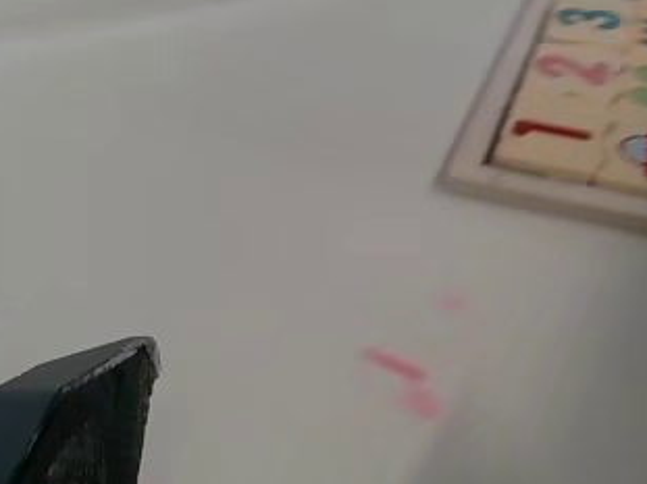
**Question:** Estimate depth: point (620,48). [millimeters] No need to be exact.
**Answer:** 262 mm

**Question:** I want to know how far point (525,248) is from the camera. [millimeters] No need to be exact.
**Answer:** 197 mm

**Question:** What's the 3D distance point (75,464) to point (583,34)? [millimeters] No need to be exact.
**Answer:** 241 mm

